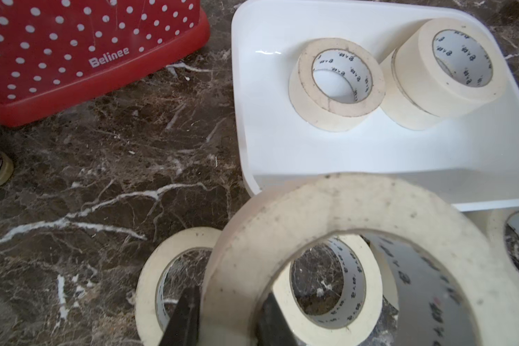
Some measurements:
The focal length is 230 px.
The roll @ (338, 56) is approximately eleven centimetres in width.
